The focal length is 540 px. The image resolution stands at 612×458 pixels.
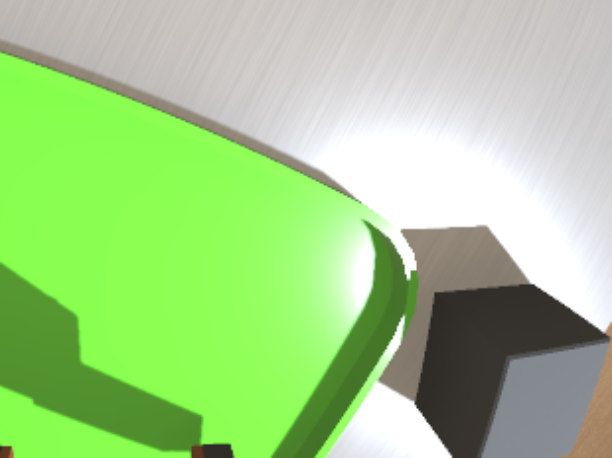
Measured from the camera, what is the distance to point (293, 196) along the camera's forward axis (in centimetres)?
10.9

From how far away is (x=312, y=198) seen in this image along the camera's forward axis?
0.11 metres

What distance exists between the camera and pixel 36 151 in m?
0.09

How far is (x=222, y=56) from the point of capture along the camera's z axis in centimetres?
10.0

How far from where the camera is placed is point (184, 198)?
0.334 ft

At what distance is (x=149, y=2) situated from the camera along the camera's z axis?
3.65 inches

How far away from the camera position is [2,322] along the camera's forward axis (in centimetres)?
9.7

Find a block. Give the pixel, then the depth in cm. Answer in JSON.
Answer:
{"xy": [508, 376], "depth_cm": 10.2}
